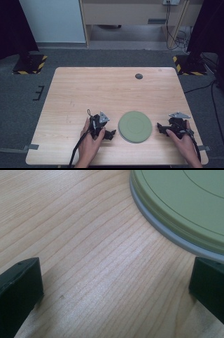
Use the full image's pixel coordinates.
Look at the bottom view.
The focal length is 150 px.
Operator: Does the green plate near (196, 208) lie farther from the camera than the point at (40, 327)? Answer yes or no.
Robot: Yes
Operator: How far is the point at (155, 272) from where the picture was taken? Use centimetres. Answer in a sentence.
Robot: Measured from the camera, the point at (155, 272) is 10.4cm away.
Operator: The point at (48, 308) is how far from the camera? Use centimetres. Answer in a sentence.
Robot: The distance from the camera to the point at (48, 308) is 8.9cm.
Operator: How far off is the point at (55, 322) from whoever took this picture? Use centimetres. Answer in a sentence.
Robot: Measured from the camera, the point at (55, 322) is 8.6cm away.
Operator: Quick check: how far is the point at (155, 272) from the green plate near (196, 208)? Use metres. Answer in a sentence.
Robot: distance from the point at (155, 272) to the green plate near (196, 208) is roughly 0.057m
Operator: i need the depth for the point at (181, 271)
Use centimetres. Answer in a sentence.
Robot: The depth of the point at (181, 271) is 10.6cm.
